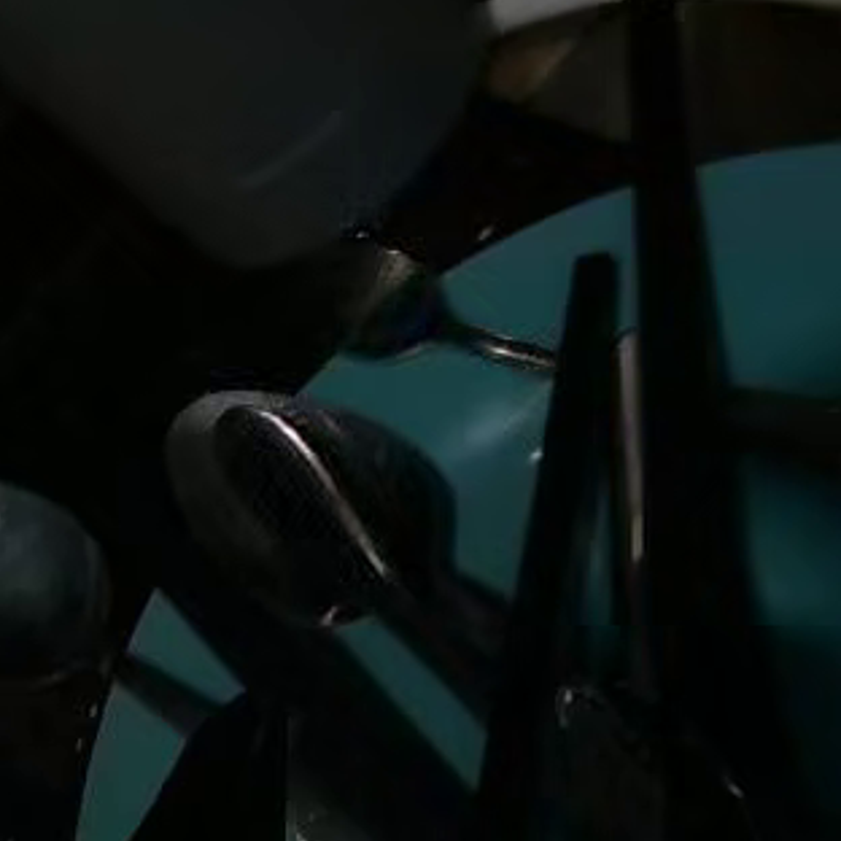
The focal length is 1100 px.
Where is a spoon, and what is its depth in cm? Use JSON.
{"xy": [324, 513], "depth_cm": 21.5}
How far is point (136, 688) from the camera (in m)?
0.228
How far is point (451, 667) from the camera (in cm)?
19.2
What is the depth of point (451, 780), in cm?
18.6
